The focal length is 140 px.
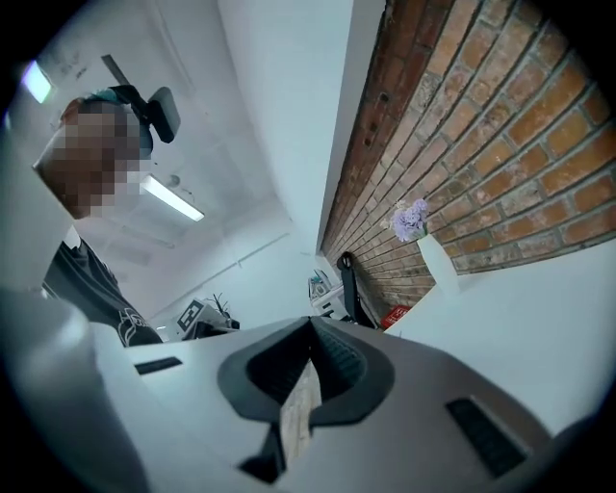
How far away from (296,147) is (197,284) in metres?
3.48

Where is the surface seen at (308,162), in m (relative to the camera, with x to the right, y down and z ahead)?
(-0.006, -0.510, 0.816)

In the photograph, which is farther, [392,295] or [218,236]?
[218,236]

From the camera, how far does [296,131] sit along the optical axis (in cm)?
70.0

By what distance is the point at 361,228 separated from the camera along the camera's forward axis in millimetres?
987

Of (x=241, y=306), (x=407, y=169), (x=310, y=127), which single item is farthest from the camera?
(x=241, y=306)

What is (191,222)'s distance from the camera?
281.2 cm

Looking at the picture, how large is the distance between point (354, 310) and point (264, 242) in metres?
2.40

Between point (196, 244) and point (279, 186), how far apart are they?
2.55 m

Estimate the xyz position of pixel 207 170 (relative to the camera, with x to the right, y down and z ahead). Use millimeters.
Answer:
(-1633, -1197, 1896)

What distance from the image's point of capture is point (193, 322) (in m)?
0.17

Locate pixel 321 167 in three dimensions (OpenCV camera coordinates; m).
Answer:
(0.066, -0.413, 0.708)

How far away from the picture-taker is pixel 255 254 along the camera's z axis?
2.98 m

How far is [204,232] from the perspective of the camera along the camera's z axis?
310.4 cm

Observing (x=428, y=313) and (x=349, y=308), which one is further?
(x=349, y=308)

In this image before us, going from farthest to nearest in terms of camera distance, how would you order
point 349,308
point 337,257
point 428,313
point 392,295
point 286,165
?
point 337,257 → point 349,308 → point 286,165 → point 392,295 → point 428,313

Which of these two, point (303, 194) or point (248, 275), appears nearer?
point (303, 194)

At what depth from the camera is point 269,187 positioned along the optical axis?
3.05 metres

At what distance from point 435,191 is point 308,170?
0.74 m

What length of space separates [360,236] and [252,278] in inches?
97.13

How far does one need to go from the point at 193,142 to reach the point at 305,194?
1.78 metres

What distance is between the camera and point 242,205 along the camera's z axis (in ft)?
10.18

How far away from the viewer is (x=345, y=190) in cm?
91.3
